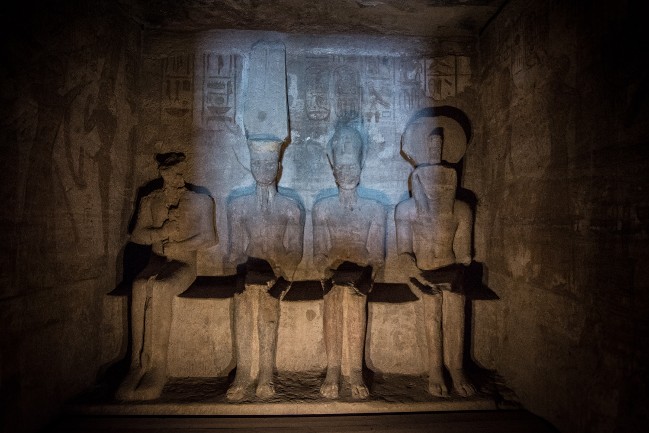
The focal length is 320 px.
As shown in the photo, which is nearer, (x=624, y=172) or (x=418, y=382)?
(x=624, y=172)

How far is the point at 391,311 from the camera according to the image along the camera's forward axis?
3424 millimetres

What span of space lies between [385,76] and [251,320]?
3470 mm

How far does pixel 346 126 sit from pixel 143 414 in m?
3.81

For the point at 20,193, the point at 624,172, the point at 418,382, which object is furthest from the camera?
the point at 418,382

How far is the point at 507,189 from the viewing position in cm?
359

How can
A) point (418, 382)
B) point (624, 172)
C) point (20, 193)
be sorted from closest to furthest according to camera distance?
point (624, 172) → point (20, 193) → point (418, 382)

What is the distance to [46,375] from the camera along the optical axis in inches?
110

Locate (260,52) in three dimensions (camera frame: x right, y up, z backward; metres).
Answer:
(-0.80, 2.04, -3.92)

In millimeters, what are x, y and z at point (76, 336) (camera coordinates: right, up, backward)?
(-2451, -1186, -3113)

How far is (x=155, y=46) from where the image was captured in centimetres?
416

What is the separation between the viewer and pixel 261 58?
391 cm

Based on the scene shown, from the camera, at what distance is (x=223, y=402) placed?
2.93m

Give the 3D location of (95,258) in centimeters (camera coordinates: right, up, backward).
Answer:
(-248, -46, -342)

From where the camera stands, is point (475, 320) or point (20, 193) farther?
point (475, 320)

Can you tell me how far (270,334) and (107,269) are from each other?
6.78 feet

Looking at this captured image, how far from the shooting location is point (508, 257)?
3531 millimetres

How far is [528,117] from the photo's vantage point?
3.24 metres

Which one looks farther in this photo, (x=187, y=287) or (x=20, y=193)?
(x=187, y=287)

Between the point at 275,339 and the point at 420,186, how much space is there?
2.35m

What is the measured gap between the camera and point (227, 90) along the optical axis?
416cm

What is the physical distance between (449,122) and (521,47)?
1038mm

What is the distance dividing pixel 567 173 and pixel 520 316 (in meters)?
1.50
